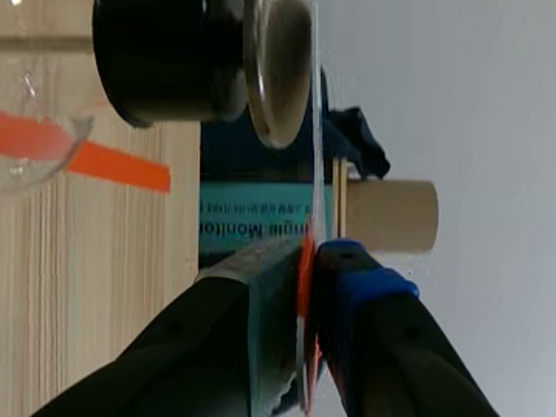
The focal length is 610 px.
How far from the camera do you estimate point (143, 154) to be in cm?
43.0

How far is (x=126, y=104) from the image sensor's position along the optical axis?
14.8cm

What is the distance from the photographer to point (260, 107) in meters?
0.13

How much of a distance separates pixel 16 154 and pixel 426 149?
0.94 metres

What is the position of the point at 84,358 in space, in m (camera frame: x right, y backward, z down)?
(-0.108, -0.354, 0.085)

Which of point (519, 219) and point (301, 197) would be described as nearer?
point (301, 197)

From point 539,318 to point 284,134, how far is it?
1.38m

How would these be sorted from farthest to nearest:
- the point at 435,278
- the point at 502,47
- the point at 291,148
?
the point at 435,278
the point at 502,47
the point at 291,148

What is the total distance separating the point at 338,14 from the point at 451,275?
0.62 m

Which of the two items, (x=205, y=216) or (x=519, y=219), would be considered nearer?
(x=205, y=216)

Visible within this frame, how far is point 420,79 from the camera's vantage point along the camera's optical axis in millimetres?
1073

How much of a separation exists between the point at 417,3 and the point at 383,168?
473 mm

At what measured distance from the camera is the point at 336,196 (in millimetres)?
600

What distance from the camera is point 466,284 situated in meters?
1.33

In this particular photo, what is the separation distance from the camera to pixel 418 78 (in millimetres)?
1071

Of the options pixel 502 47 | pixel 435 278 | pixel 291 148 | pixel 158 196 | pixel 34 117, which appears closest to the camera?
pixel 34 117

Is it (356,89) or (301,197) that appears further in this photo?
(356,89)

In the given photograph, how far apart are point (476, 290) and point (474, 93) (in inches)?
19.32

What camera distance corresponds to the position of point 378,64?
107.2cm

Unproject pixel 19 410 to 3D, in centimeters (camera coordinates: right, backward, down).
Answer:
(-12.1, -29.8, 9.5)

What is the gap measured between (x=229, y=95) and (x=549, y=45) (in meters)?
0.99

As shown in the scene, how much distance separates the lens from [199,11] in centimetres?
13.6

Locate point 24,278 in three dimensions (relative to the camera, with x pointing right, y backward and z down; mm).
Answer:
(-119, -304, 34)
